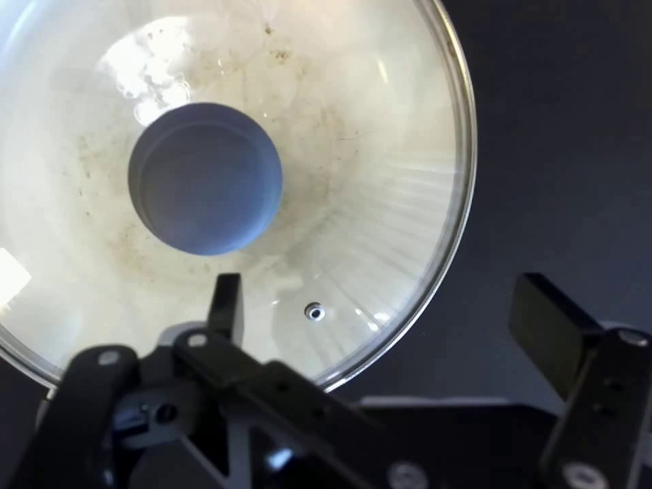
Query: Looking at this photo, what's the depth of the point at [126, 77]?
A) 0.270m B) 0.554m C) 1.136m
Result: A) 0.270m
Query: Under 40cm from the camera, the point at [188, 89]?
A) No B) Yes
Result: B) Yes
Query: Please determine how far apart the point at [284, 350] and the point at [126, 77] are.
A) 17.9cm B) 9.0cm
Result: A) 17.9cm
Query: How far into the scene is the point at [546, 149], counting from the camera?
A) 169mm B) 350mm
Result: B) 350mm
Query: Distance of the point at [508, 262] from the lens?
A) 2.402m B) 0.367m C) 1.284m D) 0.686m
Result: B) 0.367m
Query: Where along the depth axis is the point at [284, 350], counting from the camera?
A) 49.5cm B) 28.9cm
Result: B) 28.9cm
